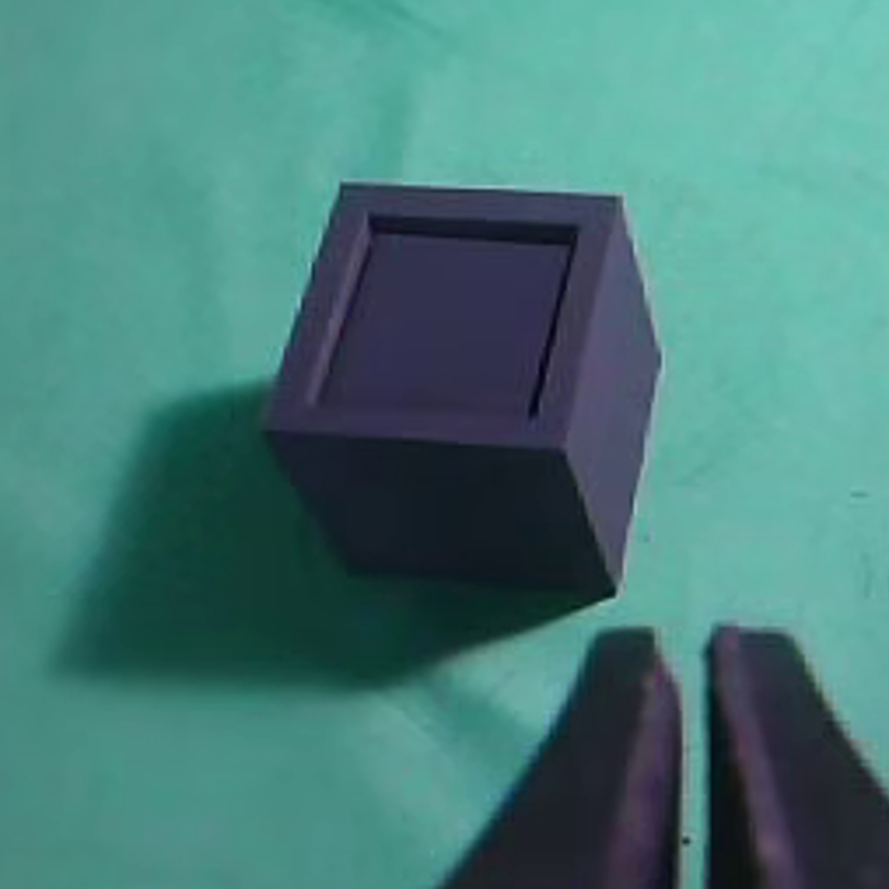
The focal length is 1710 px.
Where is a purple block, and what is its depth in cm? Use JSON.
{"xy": [460, 404], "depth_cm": 43.4}
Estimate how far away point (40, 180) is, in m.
0.606
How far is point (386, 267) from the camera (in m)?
0.463
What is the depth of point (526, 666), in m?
0.472
